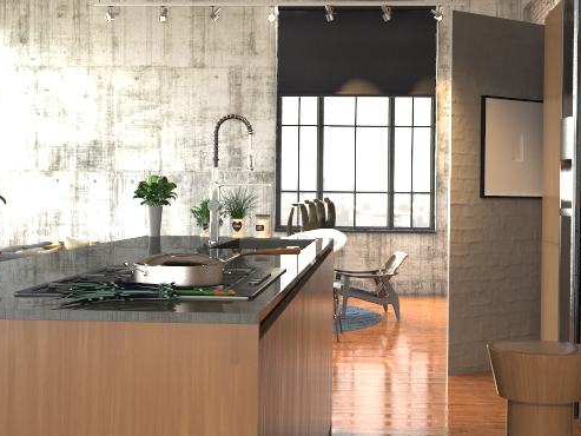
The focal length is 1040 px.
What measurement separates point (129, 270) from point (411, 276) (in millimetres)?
12741

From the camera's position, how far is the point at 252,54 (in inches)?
644

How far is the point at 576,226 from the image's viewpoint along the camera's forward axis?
6.90m

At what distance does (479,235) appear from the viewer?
29.9ft

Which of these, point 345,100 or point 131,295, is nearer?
point 131,295

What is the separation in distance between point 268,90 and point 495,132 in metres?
7.63

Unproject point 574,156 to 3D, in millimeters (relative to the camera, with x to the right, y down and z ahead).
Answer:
(1893, -413, 6933)

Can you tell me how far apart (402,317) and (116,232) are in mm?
5554

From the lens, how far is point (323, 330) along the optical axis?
5.68 m

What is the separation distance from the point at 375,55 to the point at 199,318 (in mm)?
13996

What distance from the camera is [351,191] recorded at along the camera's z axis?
16.4 metres

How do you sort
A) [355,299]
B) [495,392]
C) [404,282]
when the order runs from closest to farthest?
1. [495,392]
2. [355,299]
3. [404,282]

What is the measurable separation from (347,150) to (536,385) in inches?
497

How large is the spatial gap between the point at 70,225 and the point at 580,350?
13533 millimetres

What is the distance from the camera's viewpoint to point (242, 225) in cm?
677

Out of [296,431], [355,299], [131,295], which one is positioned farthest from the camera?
[355,299]

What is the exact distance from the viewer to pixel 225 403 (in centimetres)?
256

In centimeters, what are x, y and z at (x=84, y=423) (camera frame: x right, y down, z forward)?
(-51, 51, 259)

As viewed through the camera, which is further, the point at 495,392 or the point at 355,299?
the point at 355,299

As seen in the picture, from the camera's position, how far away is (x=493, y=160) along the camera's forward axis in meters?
9.16

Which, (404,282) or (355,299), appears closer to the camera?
(355,299)

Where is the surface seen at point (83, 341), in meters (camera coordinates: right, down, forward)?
(-0.51, 0.30, 2.58)

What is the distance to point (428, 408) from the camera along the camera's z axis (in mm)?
7584
